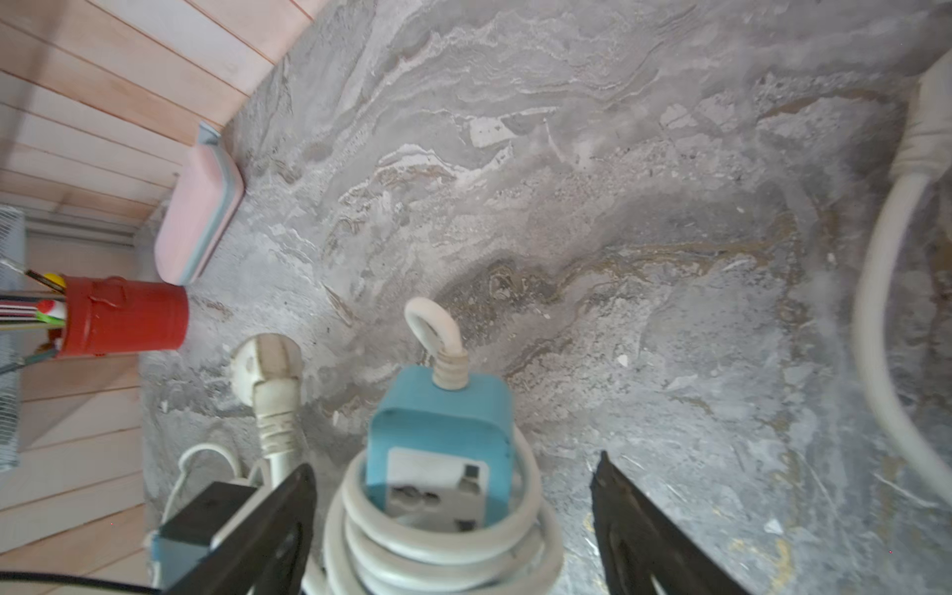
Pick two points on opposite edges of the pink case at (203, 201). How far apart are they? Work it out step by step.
Real size ≈ 17.0 cm
Endpoints: (173, 284), (223, 150)
Apparent size = √((223 - 173)² + (284 - 150)²) = 143 px
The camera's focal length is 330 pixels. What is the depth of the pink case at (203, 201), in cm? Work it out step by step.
Distance = focal length · real size / apparent size = 330 · 17.0 / 143 = 39.2 cm
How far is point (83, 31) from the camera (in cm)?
33.5
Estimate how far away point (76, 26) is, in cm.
32.9
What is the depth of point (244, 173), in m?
0.409
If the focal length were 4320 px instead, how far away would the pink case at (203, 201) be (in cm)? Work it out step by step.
Distance = focal length · real size / apparent size = 4320 · 17.0 / 143 = 513.6 cm
